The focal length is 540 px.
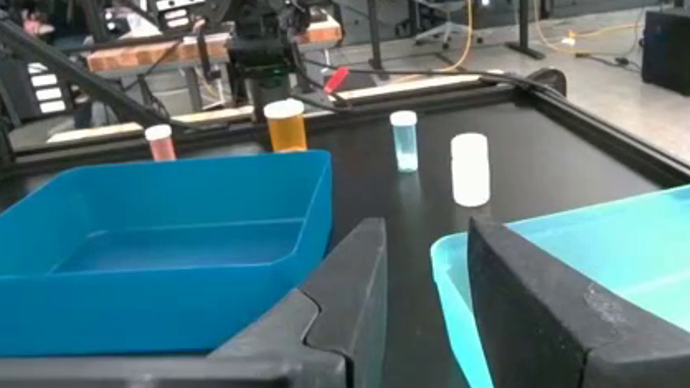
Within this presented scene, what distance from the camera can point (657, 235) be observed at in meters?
0.34

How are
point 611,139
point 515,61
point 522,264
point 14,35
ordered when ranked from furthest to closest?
point 515,61, point 14,35, point 611,139, point 522,264

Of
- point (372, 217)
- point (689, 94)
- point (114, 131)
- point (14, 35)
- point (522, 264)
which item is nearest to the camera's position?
point (522, 264)

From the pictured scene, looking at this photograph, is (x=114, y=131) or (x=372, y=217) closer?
(x=372, y=217)

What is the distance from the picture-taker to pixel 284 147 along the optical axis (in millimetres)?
639

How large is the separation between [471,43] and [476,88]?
426.5 cm

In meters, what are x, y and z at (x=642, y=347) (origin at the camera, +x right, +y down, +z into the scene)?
(0.033, 0.017, 0.057)

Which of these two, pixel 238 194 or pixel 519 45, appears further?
pixel 519 45

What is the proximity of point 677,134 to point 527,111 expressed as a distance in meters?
2.40

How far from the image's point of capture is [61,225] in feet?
1.63

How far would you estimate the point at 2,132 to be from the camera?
2.325 ft

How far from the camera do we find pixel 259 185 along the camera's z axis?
496 mm

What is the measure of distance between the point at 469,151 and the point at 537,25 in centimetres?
513.3

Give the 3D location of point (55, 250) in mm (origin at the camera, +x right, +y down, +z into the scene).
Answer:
(-248, 47, 485)

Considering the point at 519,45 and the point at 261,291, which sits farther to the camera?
the point at 519,45

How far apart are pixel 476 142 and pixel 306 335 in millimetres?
430

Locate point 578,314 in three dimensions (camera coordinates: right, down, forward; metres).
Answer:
(0.029, 0.015, 0.065)

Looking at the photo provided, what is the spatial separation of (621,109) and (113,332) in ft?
10.69

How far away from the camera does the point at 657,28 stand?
10.551ft

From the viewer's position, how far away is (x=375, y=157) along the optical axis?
624 millimetres

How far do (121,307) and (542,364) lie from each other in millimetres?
324

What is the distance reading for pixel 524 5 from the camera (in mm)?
4352

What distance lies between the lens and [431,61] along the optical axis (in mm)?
4356
